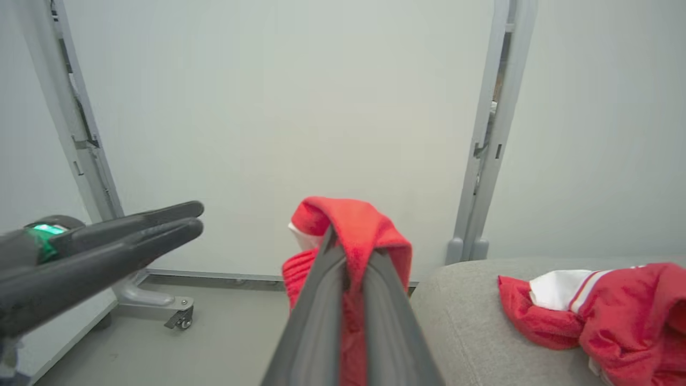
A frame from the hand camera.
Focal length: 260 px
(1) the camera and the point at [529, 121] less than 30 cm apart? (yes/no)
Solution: no
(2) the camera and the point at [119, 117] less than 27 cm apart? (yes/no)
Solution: no
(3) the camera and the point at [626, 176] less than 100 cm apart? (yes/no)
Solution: yes
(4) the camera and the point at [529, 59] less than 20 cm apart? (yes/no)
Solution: no
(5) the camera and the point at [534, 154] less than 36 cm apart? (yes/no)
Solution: no
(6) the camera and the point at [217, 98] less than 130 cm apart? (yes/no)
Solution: yes
